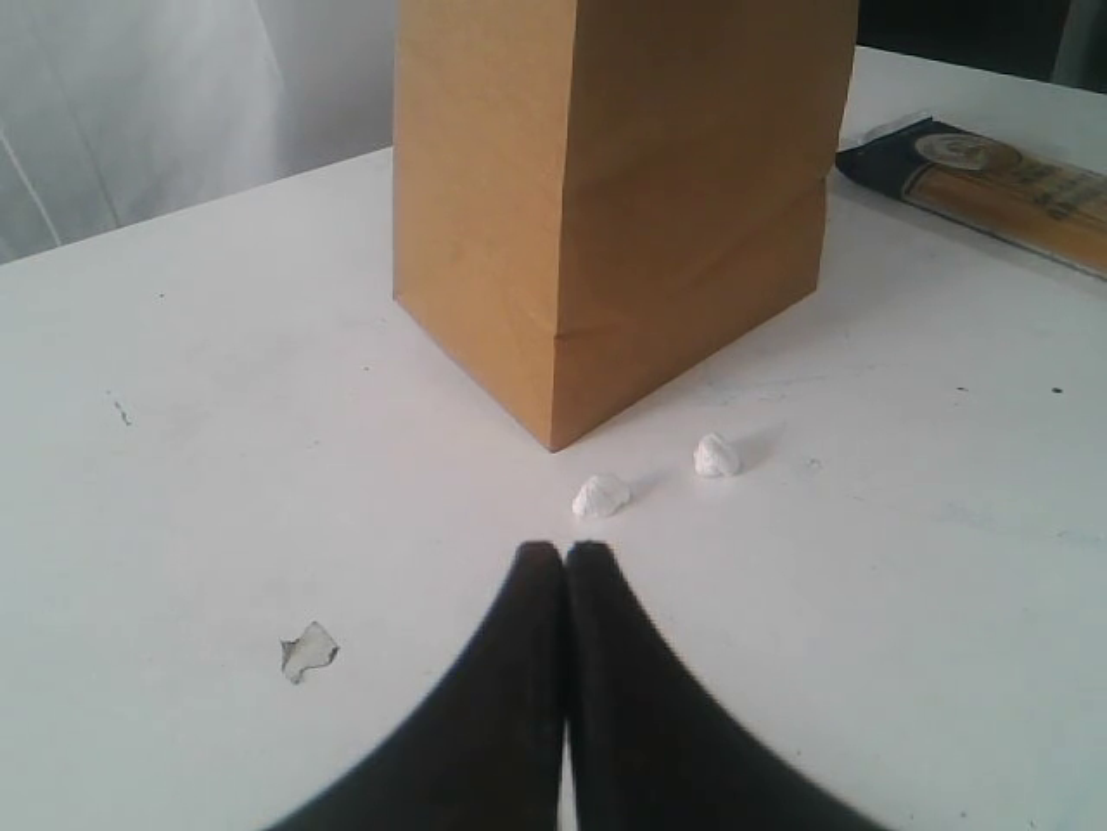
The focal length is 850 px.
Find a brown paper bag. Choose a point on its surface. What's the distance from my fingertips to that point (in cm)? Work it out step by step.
Where the fingertips would meet: at (562, 604), depth ≈ 12.0 cm
Brown paper bag: at (613, 163), depth ≈ 34.2 cm
Forward = object depth − fingertip depth = 34.2 − 12.0 = 22.2 cm
Right of the fingertips ≈ 2.4 cm
Down from the fingertips ≈ -11.7 cm
Total distance = √(forward² + right² + down²) = √(22.2² + 2.4² + (-11.7)²) = 25.2 cm
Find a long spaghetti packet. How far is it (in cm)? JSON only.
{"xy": [1028, 199], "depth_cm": 54.1}
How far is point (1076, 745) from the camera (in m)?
0.265
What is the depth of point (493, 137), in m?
0.355
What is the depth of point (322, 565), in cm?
36.2
